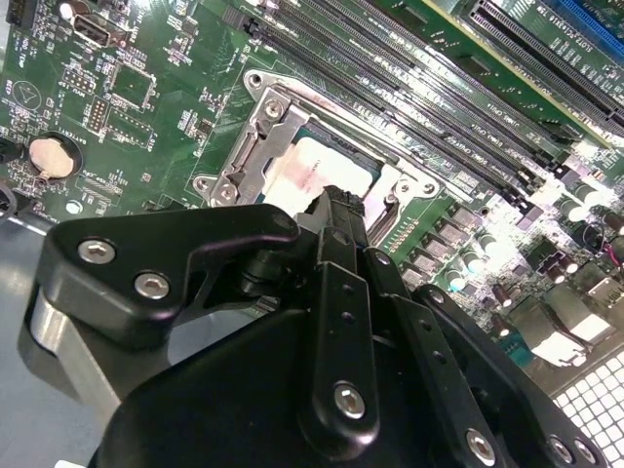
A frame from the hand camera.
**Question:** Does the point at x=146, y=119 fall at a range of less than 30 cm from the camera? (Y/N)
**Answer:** Y

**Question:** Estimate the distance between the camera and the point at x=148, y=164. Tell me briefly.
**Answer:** Close to 18.4 cm.

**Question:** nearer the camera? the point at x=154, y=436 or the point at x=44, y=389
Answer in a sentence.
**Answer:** That would be the point at x=154, y=436.

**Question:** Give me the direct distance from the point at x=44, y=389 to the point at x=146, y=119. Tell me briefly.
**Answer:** About 11.7 cm, straight-line.

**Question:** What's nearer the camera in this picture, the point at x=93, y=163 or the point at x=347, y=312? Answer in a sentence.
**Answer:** The point at x=347, y=312 is closest.

